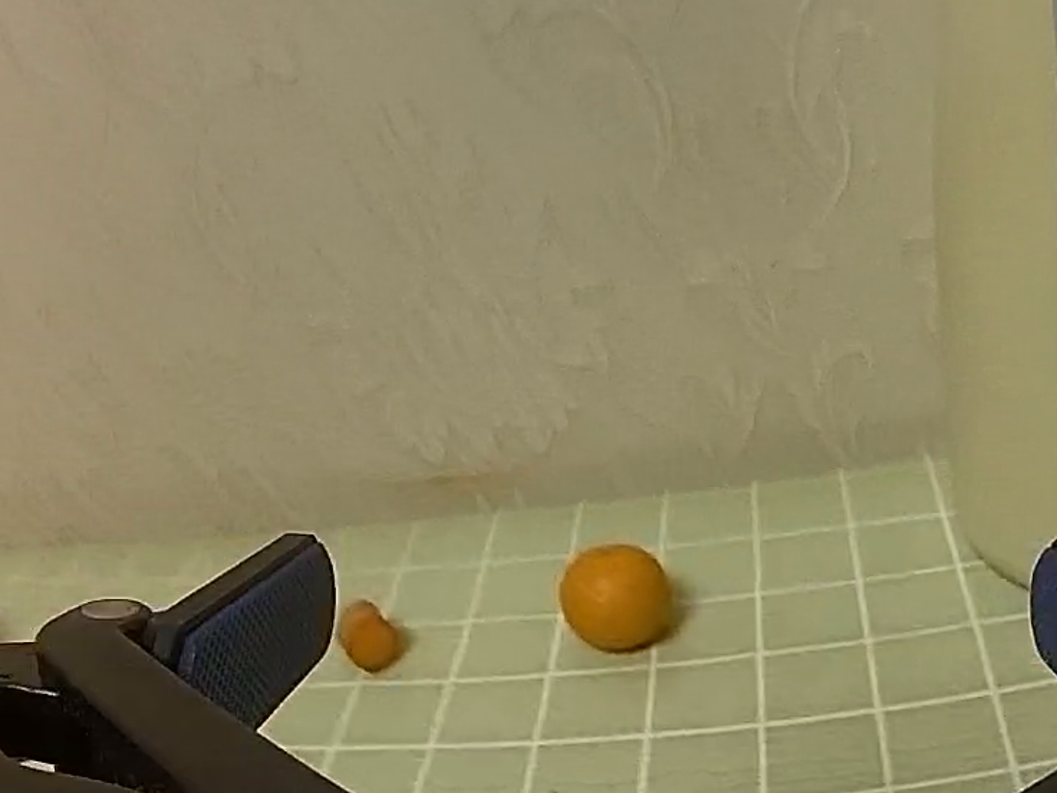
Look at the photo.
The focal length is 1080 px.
the orange near (616,588) how wide
(Unit: mm) No need to be exact. Return JSON.
Answer: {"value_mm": 40}
